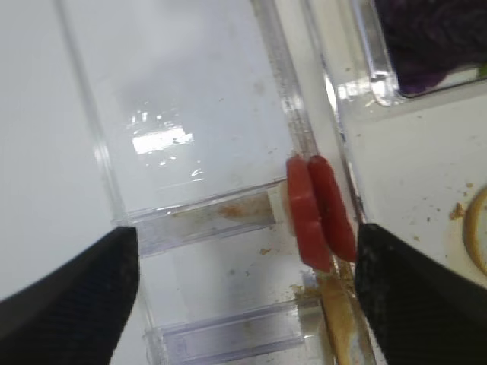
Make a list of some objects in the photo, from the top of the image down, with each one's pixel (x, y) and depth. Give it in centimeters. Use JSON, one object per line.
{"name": "purple leafy vegetable", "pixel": [426, 40], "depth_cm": 27.1}
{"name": "clear plastic container", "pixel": [386, 88], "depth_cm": 29.7}
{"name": "clear plastic container", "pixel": [197, 111], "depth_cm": 31.5}
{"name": "red pepper piece", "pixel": [337, 230], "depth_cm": 24.9}
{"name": "red pepper piece", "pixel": [313, 250], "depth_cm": 24.6}

